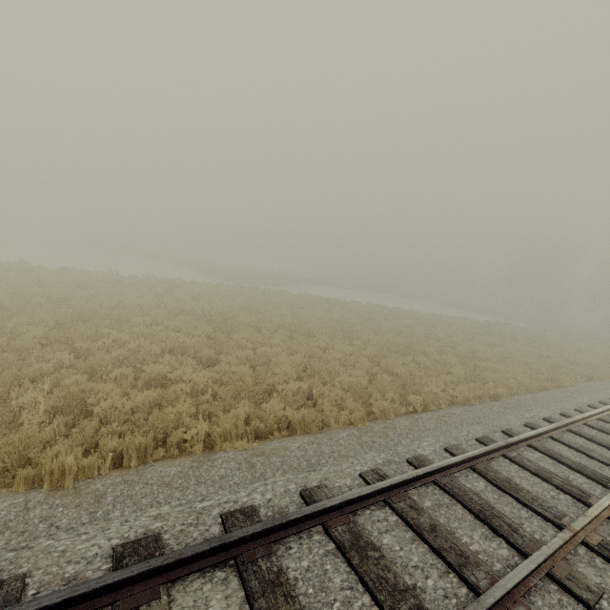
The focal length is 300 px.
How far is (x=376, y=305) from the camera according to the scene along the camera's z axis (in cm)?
3203

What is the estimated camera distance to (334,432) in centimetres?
632

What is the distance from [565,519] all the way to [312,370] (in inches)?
254

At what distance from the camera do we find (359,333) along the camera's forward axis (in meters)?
16.0

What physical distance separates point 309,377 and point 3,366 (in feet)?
24.7

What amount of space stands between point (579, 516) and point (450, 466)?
6.17 ft

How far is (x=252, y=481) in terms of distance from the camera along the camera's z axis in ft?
14.6

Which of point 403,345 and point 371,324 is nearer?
point 403,345

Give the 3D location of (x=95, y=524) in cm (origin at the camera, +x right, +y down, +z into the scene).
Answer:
(-233, 245, 340)

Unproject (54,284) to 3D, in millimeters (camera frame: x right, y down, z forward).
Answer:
(-12920, -1058, 15750)

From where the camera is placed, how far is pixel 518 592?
3.22m

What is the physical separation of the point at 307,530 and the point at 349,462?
164 cm

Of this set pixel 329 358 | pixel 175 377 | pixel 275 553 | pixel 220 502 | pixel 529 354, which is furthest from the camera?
pixel 529 354

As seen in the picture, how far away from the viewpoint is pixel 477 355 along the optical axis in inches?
622

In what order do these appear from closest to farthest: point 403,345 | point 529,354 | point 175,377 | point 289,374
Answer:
point 175,377 < point 289,374 < point 403,345 < point 529,354

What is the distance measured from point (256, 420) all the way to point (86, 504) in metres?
3.26

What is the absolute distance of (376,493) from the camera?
13.9 ft

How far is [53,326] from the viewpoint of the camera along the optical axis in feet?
33.4

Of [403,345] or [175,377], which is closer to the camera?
[175,377]

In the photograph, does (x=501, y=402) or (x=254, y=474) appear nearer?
(x=254, y=474)

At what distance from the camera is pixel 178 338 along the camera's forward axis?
10.3m

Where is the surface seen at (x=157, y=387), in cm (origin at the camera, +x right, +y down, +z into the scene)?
(-378, 212, 784)
